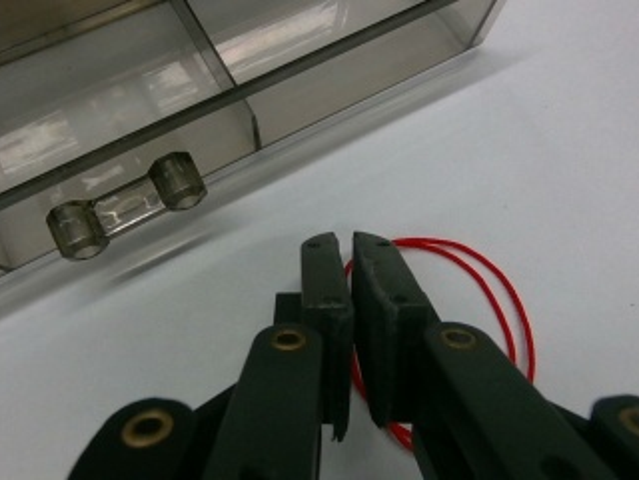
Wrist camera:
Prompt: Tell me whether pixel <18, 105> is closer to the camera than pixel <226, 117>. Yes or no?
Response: no

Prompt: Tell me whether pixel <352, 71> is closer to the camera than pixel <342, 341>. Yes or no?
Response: no

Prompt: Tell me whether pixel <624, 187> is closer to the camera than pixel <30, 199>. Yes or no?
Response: no

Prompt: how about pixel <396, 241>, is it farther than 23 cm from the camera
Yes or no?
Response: no

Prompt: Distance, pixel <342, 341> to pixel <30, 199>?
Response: roughly 6.9 cm

